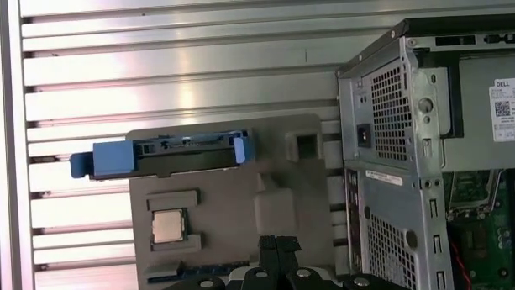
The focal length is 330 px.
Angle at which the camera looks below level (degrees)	88 degrees
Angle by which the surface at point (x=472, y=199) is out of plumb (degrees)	88 degrees
